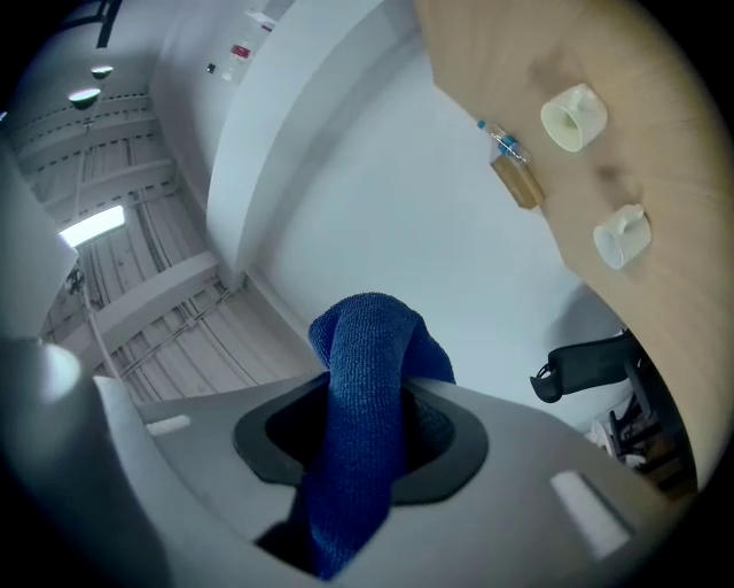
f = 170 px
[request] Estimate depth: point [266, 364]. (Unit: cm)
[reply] The camera is 151.8 centimeters from point [266, 364].
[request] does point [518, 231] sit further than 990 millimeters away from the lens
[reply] no
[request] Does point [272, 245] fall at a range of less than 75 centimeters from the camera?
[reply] no
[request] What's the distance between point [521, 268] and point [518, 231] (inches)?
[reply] Best guess: 7.0 inches.
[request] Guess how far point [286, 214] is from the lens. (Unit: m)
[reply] That's 1.058 meters.
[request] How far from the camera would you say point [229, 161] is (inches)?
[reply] 29.0 inches or so.
